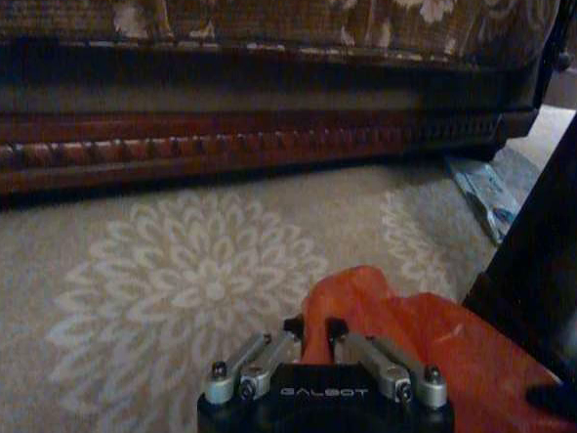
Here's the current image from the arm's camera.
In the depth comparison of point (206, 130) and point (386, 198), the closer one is point (206, 130).
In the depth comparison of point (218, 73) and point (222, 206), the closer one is point (218, 73).
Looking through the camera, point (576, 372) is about 47.4 cm away.
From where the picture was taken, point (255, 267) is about 58.9 cm away.
